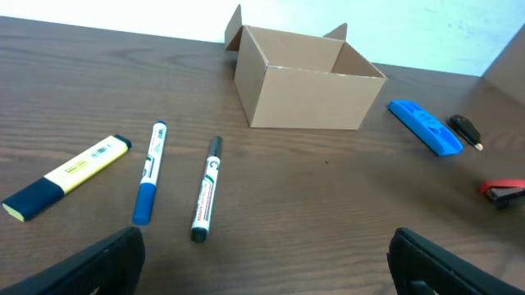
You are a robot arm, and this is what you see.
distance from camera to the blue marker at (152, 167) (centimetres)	27.5
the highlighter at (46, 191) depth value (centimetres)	22.8
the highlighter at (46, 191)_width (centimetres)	2.5
